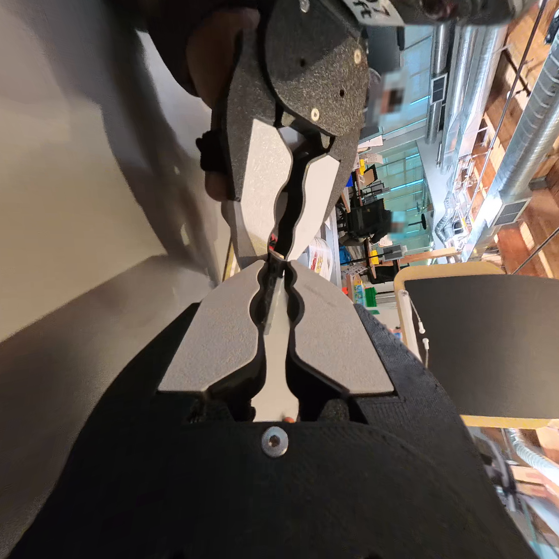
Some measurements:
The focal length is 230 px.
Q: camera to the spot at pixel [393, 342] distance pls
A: 78 millimeters
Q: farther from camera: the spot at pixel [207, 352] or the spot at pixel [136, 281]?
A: the spot at pixel [136, 281]
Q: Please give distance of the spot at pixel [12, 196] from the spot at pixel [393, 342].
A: 167 millimeters
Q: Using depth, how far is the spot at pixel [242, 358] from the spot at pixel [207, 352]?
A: 12 millimeters
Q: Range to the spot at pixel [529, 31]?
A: 3234 millimeters
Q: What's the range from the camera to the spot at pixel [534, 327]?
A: 498 millimeters
